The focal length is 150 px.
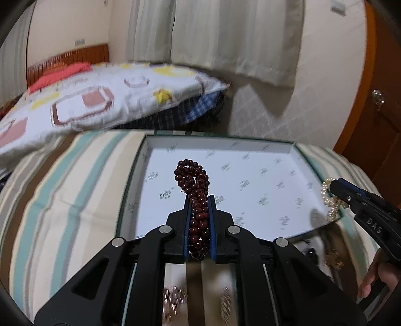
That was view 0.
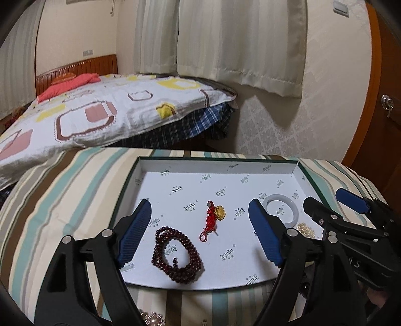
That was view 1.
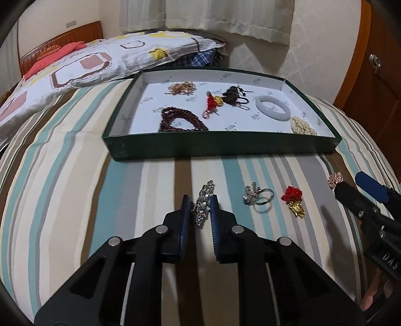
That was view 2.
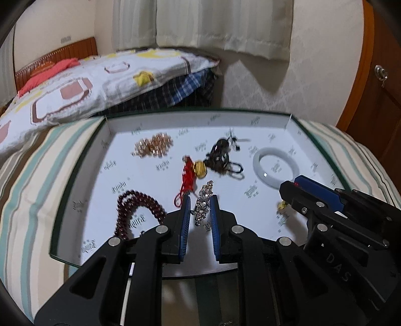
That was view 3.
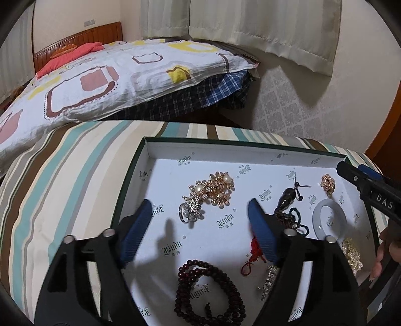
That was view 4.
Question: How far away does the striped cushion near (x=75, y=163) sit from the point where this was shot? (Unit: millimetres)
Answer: About 175 millimetres

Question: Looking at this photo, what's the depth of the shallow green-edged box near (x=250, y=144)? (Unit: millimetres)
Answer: About 177 millimetres

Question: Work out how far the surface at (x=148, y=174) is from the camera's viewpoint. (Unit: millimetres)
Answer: About 174 millimetres

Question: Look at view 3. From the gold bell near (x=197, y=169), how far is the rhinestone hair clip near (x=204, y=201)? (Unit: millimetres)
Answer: About 48 millimetres

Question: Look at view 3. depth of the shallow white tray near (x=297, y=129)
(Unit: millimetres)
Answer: About 232 millimetres

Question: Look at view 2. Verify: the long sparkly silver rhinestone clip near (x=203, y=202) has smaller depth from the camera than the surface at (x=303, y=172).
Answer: Yes

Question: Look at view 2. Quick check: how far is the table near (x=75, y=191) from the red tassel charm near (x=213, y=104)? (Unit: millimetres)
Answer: About 210 millimetres

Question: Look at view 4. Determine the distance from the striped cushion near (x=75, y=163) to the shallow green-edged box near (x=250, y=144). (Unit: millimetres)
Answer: About 248 millimetres

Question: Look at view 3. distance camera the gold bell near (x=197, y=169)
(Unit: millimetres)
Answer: About 172 millimetres

